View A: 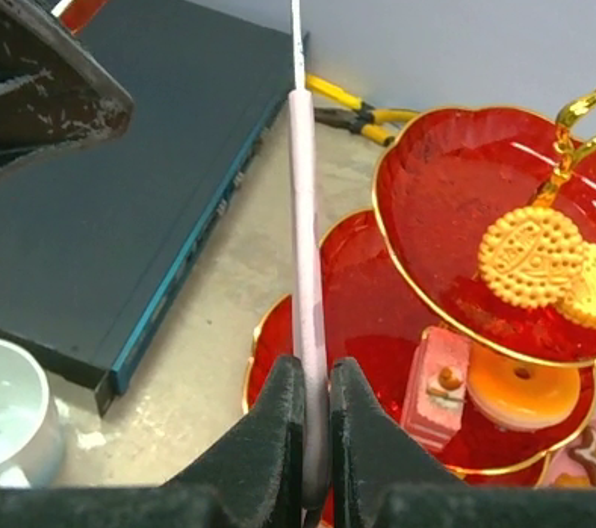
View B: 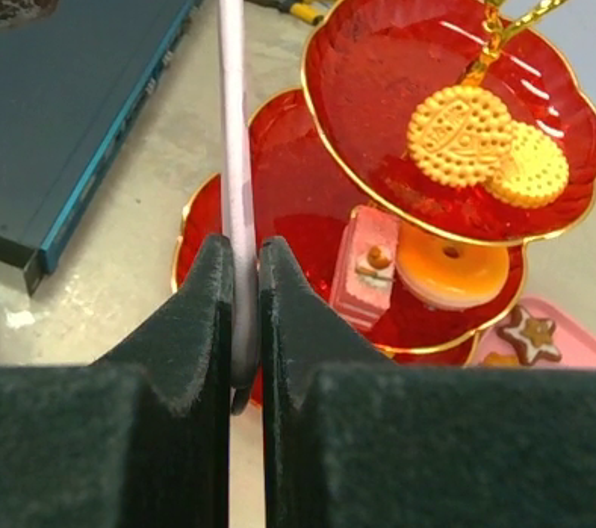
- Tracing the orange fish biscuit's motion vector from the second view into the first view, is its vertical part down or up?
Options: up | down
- down
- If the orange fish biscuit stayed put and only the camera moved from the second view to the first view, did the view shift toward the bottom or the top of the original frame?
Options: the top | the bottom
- the top
